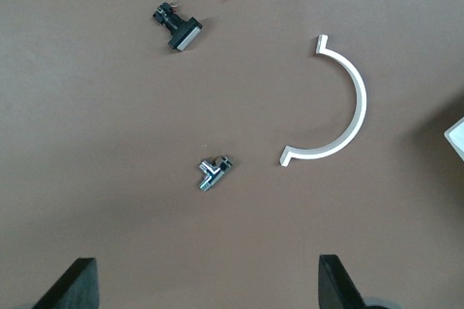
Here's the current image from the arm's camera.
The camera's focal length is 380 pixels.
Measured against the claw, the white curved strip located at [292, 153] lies right.
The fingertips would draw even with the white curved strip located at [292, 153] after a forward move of 38 cm.
